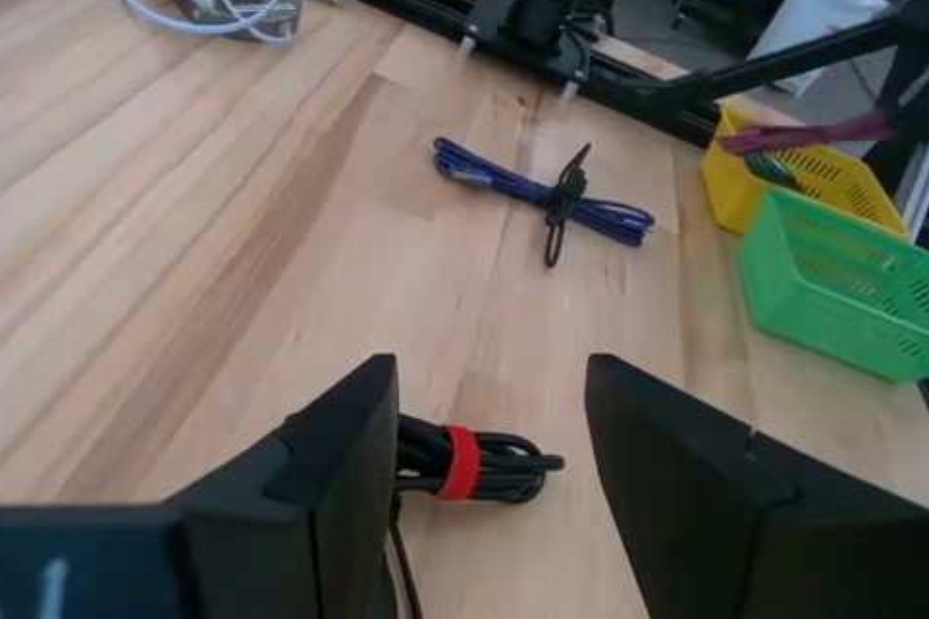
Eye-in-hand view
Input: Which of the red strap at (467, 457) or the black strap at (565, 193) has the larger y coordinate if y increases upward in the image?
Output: The black strap.
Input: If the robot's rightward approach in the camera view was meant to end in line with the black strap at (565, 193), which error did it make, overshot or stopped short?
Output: Stopped short.
